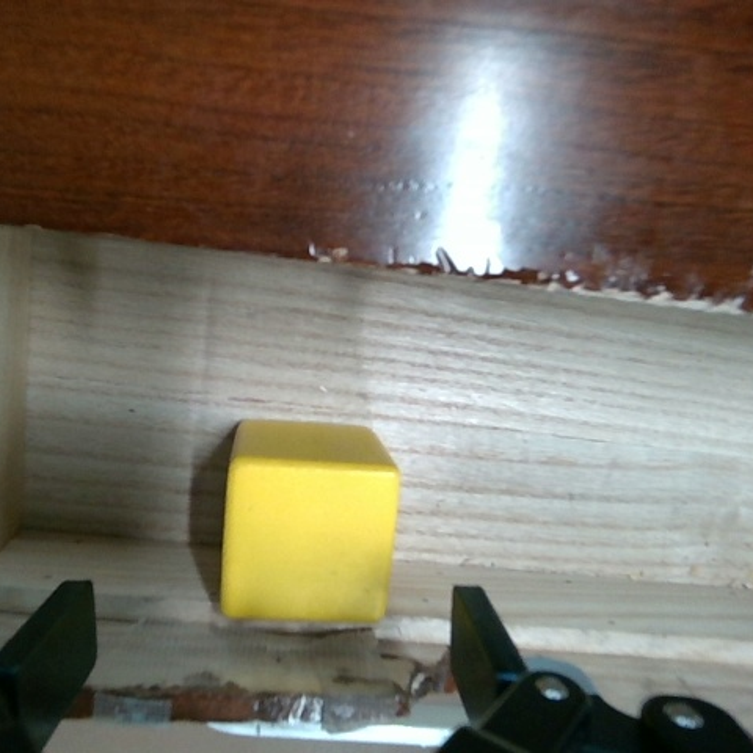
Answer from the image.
The Euclidean distance from the gripper fingertips to the matte yellow block is 3 centimeters.
